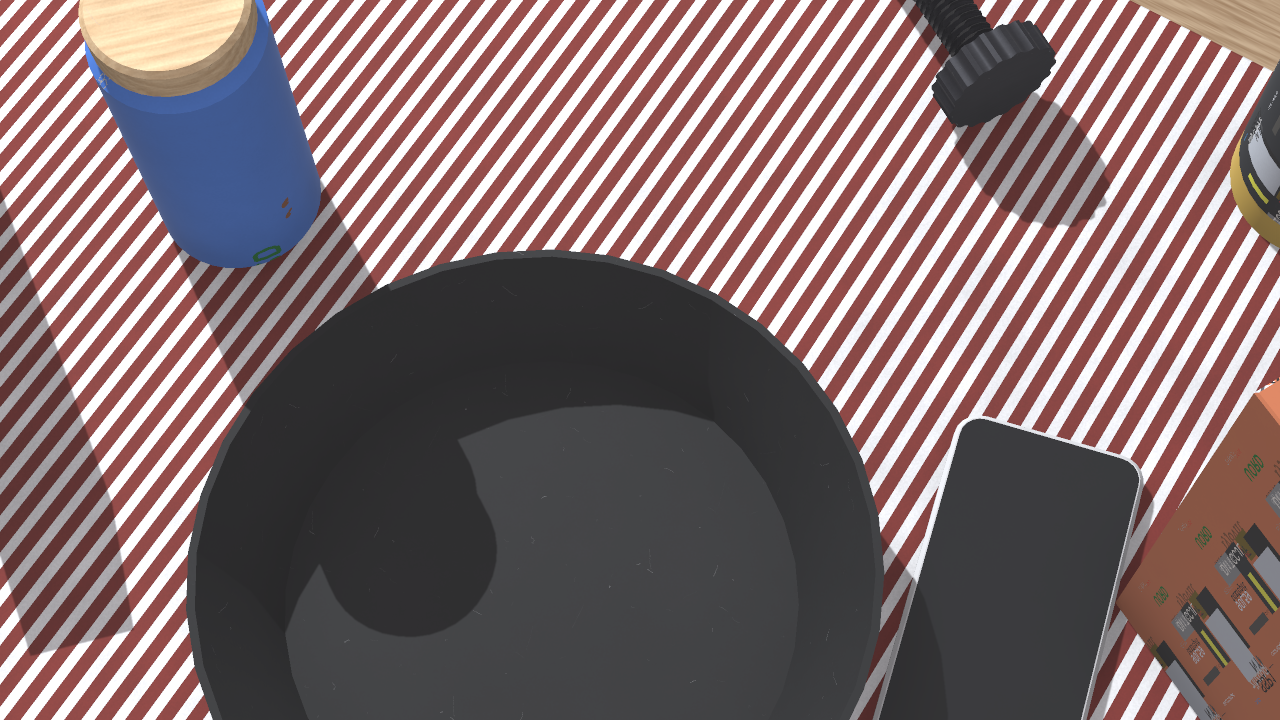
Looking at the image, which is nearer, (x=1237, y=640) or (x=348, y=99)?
(x=1237, y=640)

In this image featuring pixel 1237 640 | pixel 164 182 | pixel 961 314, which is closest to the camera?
pixel 1237 640

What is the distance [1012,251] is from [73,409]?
0.36 metres

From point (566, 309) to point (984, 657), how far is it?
0.20 metres

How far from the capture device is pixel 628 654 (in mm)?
756

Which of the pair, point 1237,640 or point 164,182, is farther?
point 164,182

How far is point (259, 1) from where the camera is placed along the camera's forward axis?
72.5 cm

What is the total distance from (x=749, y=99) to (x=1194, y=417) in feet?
0.70

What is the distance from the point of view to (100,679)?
75.9 centimetres

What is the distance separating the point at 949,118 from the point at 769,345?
0.14 m

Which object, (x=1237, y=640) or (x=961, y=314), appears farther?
(x=961, y=314)

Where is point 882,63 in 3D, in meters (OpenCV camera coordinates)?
(0.098, -0.120, 0.857)

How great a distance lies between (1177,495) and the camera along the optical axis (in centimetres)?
78.2

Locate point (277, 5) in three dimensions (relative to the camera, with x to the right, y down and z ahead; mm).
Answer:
(-149, -146, 872)

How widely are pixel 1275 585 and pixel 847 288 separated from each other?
23.4cm

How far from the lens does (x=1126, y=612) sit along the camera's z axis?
76.0 cm

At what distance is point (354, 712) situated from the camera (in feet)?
2.46

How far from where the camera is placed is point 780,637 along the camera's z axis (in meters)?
0.76

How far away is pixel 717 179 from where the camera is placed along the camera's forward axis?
2.745ft

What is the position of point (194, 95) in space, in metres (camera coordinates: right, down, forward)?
(-0.149, -0.088, 0.708)

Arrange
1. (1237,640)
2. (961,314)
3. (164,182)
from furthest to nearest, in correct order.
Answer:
(961,314) → (164,182) → (1237,640)

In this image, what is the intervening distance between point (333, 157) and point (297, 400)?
123 millimetres

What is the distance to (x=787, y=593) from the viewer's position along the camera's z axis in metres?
0.76
